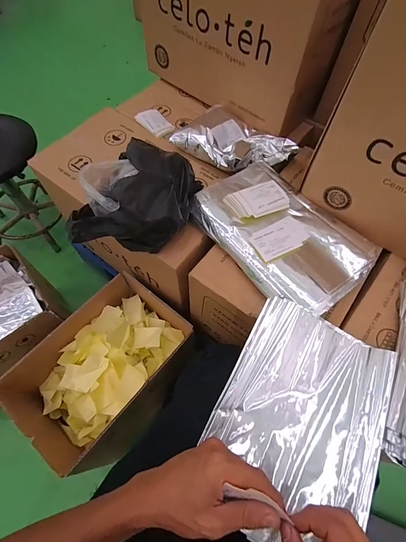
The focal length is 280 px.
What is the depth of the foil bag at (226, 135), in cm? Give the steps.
Endpoints: (169, 137), (298, 150)
Real span: about 29.5 cm
Span in the image = sqrt((298 - 169)^2 + (150 - 137)^2) = 130 px
Distance = focal length * real span / span in the image = 280 * 29.5 / 130 = 63.5 cm
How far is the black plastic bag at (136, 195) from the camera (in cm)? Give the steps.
Endpoints: (151, 144), (72, 243)
Real span: about 22.4 cm
Span in the image = sqrt((151 - 72)^2 + (243 - 144)^2) = 127 px
Distance = focal length * real span / span in the image = 280 * 22.4 / 127 = 49.4 cm
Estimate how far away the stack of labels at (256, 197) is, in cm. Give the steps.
Endpoints: (230, 209), (285, 192)
Real span: about 10.9 cm
Span in the image = sqrt((285 - 230)^2 + (209 - 192)^2) = 58 px
Distance = focal length * real span / span in the image = 280 * 10.9 / 58 = 52.6 cm
